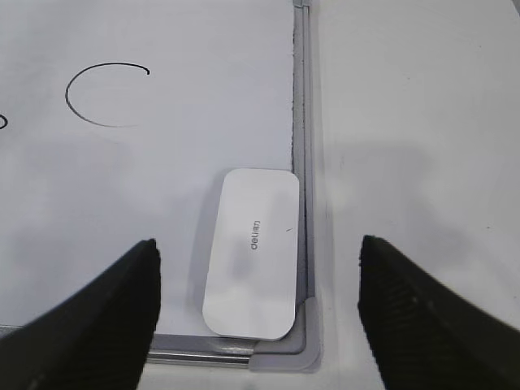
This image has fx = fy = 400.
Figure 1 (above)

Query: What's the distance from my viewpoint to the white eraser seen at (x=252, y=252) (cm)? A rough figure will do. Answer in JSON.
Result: {"estimate_cm": 28}
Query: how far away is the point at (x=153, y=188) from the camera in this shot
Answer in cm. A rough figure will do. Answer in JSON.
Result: {"estimate_cm": 35}
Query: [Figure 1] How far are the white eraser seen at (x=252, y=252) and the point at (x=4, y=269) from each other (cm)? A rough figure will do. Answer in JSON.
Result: {"estimate_cm": 20}
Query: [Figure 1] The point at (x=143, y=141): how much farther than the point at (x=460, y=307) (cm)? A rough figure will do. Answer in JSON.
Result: {"estimate_cm": 30}
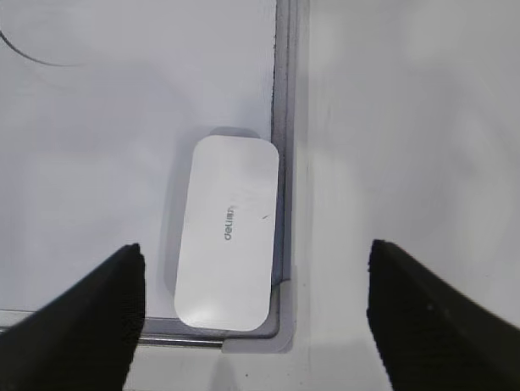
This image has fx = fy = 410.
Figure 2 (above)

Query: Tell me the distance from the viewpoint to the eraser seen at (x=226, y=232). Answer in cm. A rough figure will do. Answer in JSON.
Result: {"estimate_cm": 28}
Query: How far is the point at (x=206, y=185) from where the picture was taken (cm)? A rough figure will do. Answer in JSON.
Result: {"estimate_cm": 29}
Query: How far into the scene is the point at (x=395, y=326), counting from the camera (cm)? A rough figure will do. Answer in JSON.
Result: {"estimate_cm": 10}
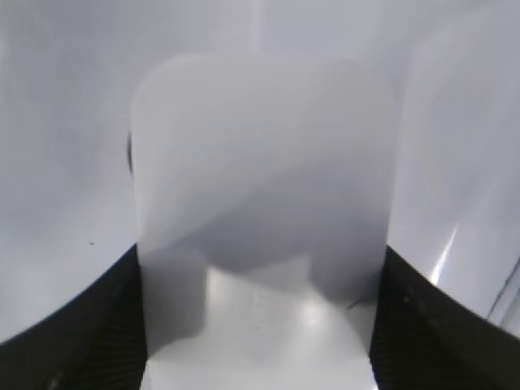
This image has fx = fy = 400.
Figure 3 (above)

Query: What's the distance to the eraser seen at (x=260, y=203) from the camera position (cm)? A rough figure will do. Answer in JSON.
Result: {"estimate_cm": 10}
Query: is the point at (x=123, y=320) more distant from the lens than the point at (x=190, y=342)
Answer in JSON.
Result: {"estimate": false}
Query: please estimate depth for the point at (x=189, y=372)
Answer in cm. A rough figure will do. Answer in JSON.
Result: {"estimate_cm": 11}
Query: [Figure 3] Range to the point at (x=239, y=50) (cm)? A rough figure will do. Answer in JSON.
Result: {"estimate_cm": 21}
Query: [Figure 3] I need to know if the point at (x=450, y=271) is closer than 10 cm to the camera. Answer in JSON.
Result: {"estimate": false}
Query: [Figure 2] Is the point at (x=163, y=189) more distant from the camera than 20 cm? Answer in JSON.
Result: {"estimate": true}
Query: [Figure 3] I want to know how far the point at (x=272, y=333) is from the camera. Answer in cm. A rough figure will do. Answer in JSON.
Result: {"estimate_cm": 11}
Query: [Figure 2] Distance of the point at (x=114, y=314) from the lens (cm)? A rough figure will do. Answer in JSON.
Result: {"estimate_cm": 10}
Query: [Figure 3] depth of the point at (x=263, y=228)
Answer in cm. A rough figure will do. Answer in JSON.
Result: {"estimate_cm": 10}
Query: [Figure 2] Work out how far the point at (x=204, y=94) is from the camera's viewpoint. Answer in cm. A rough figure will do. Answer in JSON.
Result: {"estimate_cm": 34}
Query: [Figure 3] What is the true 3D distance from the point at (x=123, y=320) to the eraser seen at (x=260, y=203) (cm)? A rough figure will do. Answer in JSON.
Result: {"estimate_cm": 4}
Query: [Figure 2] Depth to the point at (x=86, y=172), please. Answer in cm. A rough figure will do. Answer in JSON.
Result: {"estimate_cm": 32}
